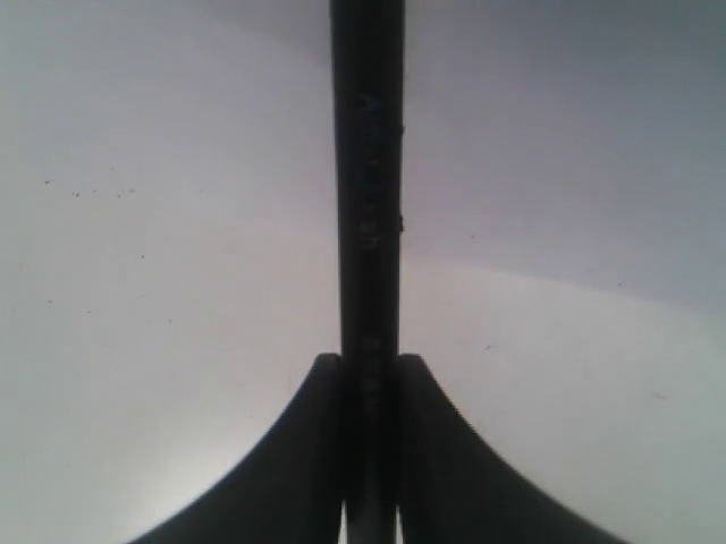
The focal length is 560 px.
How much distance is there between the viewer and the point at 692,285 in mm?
141

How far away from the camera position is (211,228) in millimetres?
166

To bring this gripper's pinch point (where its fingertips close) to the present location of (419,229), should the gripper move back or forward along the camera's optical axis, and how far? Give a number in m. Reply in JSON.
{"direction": "forward", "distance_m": 0.031}

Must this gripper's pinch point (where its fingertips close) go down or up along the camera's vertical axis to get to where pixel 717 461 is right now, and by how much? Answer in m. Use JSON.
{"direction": "down", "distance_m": 0.031}

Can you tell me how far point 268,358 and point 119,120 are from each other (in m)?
0.086

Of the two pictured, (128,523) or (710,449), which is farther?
(128,523)

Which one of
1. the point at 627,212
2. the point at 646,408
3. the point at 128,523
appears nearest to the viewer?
the point at 627,212

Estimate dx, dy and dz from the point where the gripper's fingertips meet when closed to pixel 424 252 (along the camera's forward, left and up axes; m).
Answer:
(0.034, -0.016, 0.030)

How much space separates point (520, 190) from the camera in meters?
0.139

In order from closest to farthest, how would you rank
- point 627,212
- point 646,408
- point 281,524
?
1. point 281,524
2. point 627,212
3. point 646,408

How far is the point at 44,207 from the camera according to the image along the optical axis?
17.7 cm

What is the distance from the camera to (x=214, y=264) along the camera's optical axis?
0.172 m

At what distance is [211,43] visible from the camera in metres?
0.142

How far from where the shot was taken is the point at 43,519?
26.5cm

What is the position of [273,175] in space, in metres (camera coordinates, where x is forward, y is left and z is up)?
(0.154, 0.024, 0.020)

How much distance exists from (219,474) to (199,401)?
0.120 feet

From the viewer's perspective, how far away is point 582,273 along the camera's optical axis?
146 millimetres

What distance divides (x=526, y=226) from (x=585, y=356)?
43 millimetres

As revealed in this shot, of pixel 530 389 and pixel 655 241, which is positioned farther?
pixel 530 389

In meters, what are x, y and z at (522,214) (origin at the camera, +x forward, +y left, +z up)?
(0.142, -0.041, 0.008)

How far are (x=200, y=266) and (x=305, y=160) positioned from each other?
2.03 inches

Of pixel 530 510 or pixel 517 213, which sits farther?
pixel 517 213

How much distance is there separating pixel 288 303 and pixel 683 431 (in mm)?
120

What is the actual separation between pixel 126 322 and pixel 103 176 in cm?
5.3

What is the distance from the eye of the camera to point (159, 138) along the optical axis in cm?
15.7

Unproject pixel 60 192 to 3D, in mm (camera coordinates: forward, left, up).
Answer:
(173, 92, 17)

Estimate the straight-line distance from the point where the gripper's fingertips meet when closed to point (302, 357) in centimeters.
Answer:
6.5
